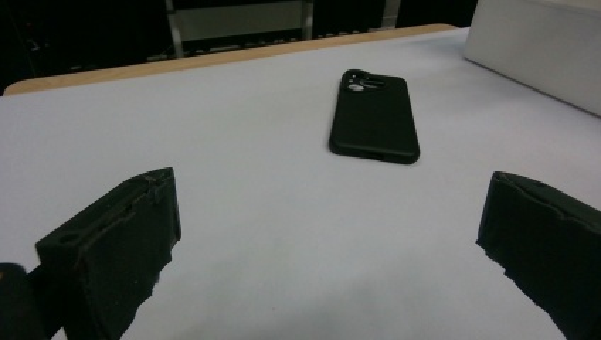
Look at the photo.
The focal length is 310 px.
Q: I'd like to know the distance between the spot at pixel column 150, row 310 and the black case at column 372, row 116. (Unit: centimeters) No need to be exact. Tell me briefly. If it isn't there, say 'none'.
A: About 24 cm, straight-line.
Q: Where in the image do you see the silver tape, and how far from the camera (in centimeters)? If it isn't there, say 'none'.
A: none
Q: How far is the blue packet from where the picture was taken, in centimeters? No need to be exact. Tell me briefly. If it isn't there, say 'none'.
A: none
